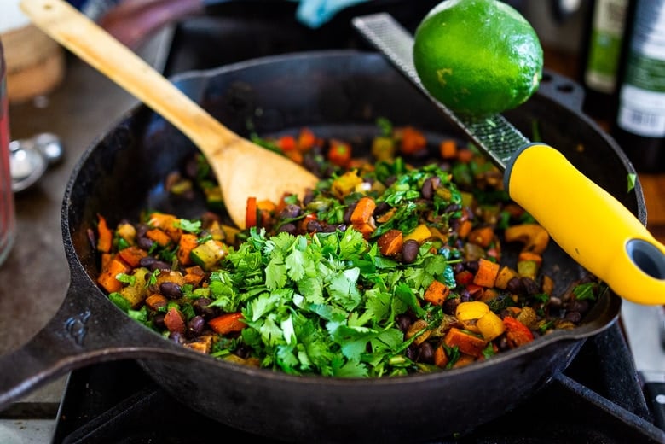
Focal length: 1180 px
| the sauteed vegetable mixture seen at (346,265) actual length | 25.4 cm |
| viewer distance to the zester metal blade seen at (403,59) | 70.8 cm |
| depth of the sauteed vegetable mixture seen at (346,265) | 59.1 cm |
